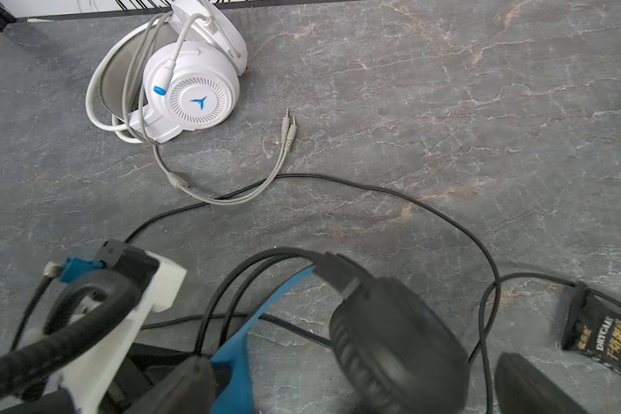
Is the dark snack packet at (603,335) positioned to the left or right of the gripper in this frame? Going by the photo, right.
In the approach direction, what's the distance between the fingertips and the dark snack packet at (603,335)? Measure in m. 0.101 m forward.
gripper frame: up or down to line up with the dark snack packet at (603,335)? You'd move down.
